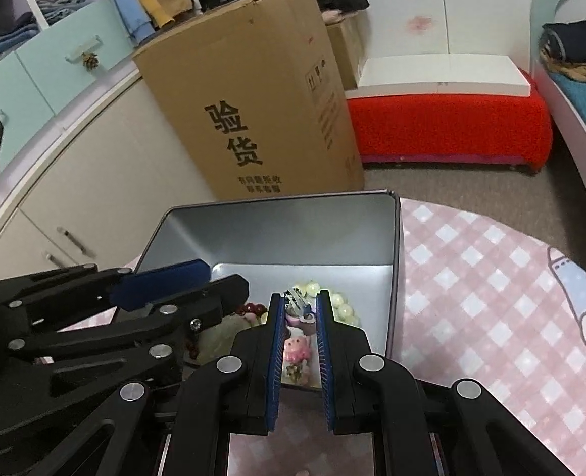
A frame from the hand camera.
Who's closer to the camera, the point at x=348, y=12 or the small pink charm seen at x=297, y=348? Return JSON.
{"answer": "small pink charm seen at x=297, y=348"}
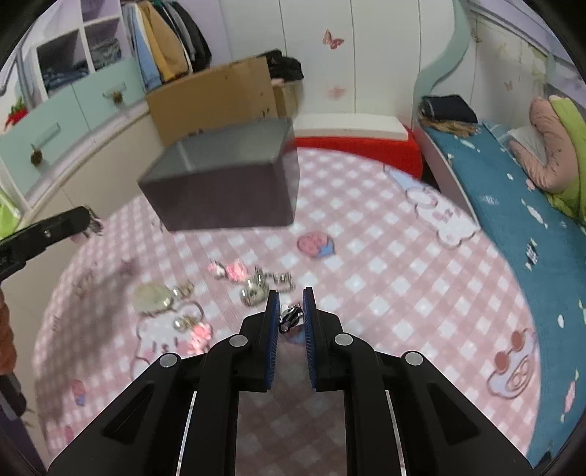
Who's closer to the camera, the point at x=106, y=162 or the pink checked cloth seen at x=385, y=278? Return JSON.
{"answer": "pink checked cloth seen at x=385, y=278"}
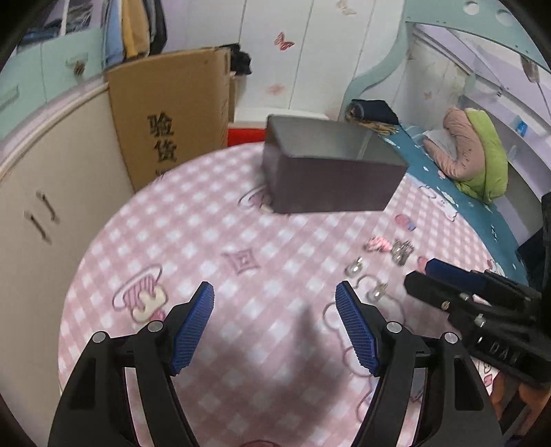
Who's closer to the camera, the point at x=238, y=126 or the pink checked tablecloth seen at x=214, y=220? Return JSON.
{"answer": "pink checked tablecloth seen at x=214, y=220"}
